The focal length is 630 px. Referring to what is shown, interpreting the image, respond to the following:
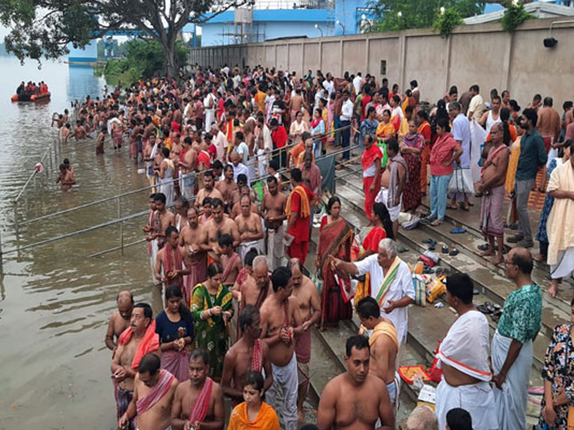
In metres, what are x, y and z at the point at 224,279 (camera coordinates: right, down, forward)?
(-0.75, 0.77, 7.46)

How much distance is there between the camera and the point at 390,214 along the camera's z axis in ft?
29.9

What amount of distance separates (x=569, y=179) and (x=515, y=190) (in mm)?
1701

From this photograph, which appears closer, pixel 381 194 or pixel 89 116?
pixel 381 194

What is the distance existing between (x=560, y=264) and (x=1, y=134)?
1261 inches

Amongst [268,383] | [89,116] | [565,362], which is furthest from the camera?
[89,116]

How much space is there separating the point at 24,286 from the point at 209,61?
41082 mm

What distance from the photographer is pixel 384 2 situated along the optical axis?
3179 centimetres

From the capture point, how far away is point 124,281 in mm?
11122

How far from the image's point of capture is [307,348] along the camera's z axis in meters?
6.24

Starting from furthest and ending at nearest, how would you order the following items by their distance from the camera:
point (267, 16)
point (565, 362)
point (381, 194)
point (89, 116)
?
point (267, 16), point (89, 116), point (381, 194), point (565, 362)

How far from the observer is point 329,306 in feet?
24.8

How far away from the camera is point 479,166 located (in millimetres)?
10943

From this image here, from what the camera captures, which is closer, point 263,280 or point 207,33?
point 263,280

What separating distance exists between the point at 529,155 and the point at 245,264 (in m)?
3.99

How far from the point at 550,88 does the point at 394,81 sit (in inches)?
309

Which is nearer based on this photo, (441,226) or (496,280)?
(496,280)

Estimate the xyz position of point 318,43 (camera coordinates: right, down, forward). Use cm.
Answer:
(137, -755, 2757)

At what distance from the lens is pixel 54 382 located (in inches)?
314

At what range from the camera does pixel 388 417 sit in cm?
443

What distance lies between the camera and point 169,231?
8.33 metres

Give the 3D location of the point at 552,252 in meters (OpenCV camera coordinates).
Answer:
(2.95, 0.42, 6.98)

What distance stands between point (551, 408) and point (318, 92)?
15.6 meters
